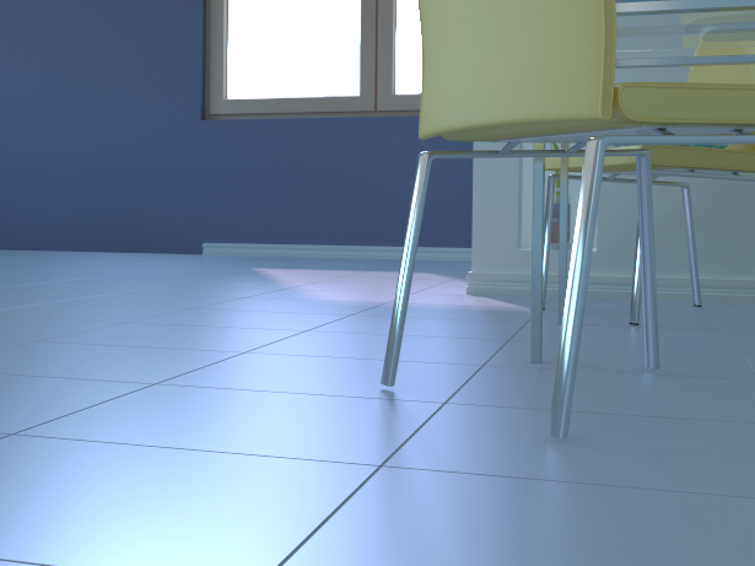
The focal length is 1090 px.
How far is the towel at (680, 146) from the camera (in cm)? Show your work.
Edges: (616, 147), (729, 147)
Actual size ≈ 26.0 cm
Apparent size = 729 - 616 = 113 px
Depth = focal length · actual size / apparent size = 1090 · 26.0 / 113 = 250.8 cm
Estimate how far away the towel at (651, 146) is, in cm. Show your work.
Edges: (619, 147), (725, 147)
Actual size ≈ 24.6 cm
Apparent size = 725 - 619 = 106 px
Depth = focal length · actual size / apparent size = 1090 · 24.6 / 106 = 253.0 cm
